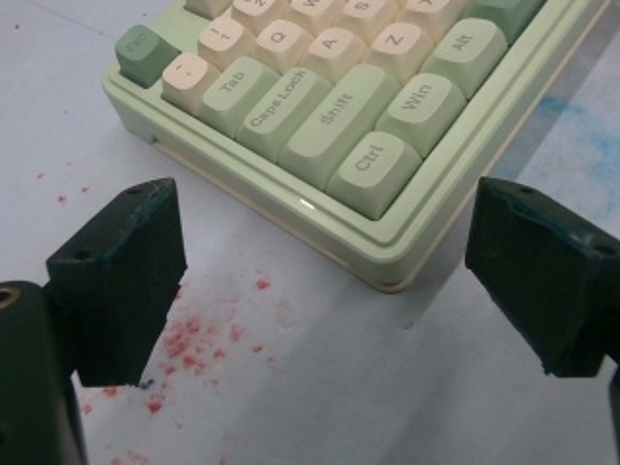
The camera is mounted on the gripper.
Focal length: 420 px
**quick q: the spot at [283, 372] farther from cam than the spot at [483, 442]? Write 1 for yes and 0 for no.**
1

**Please tell me the depth of the spot at [376, 405] as seen from the camera. Answer in inches. No need to be exact. Say it as you would aloud.**
four inches

**How far is the spot at [376, 231] away from the spot at [179, 340] (inches)? No need to be exact. Say it as you would aloud.**
three inches

**ok so the spot at [179, 340] and the spot at [376, 431], which one is further away from the camera in this shot**
the spot at [179, 340]

